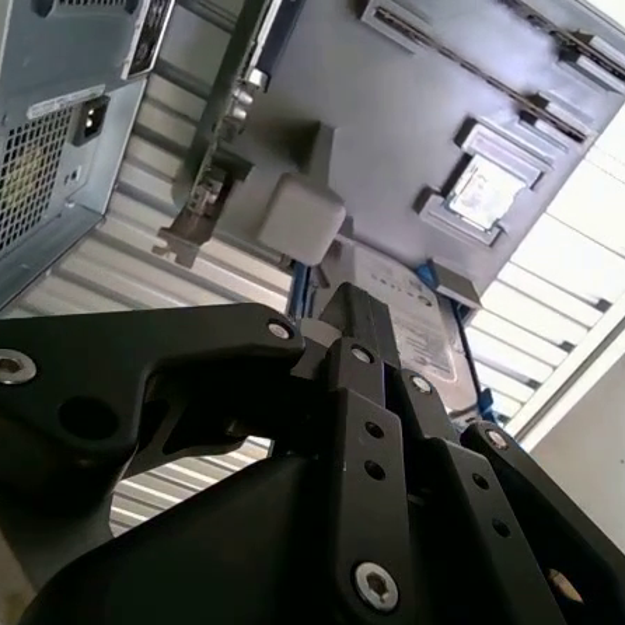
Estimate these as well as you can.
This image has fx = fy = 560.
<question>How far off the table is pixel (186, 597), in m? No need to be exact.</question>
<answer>0.31 m</answer>
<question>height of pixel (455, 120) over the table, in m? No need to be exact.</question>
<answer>0.00 m</answer>
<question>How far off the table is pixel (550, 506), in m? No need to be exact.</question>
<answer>0.27 m</answer>
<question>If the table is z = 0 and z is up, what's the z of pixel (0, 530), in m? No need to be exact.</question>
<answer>0.30 m</answer>
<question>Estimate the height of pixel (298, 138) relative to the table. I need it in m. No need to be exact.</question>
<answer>0.00 m</answer>
